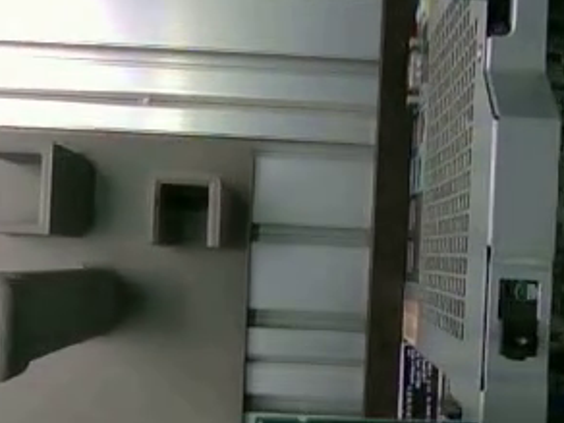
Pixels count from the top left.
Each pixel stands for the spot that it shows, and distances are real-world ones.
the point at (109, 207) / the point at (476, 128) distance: 198 millimeters
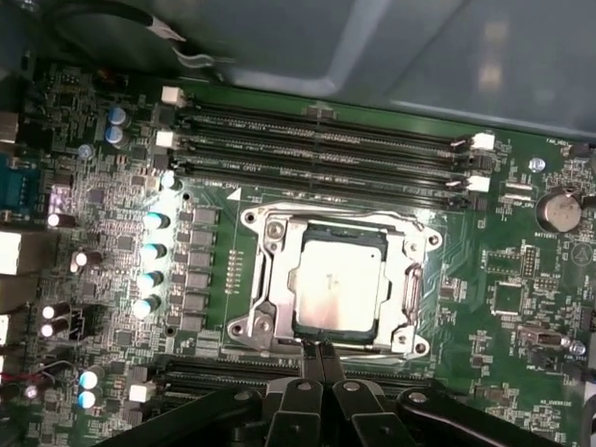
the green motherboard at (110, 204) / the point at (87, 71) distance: 66 millimeters
